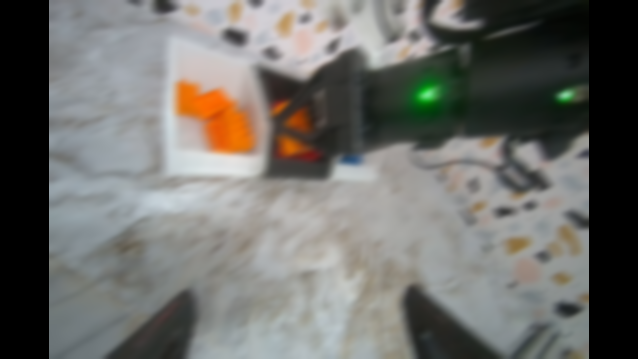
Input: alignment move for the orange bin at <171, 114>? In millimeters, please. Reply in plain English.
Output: Shift 131 mm to the left and 48 mm up.
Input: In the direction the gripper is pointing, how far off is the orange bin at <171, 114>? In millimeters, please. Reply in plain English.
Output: It's 169 mm.
